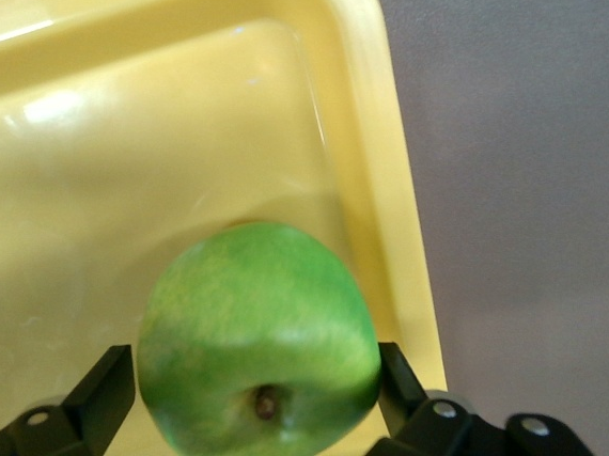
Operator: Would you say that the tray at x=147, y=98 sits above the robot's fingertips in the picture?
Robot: yes
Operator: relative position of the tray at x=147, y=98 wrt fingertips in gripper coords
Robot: left: 39 mm, up: 98 mm, forward: 0 mm
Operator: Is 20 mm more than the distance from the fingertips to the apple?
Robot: no
